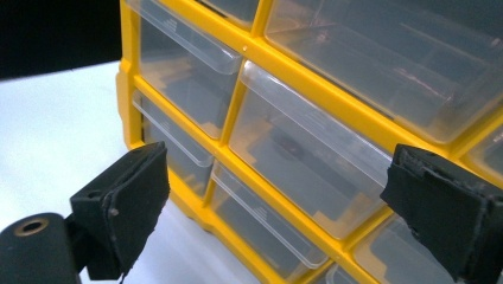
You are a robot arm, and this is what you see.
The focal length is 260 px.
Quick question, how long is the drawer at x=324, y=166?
11.0 cm
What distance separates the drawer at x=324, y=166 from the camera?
16.3 cm
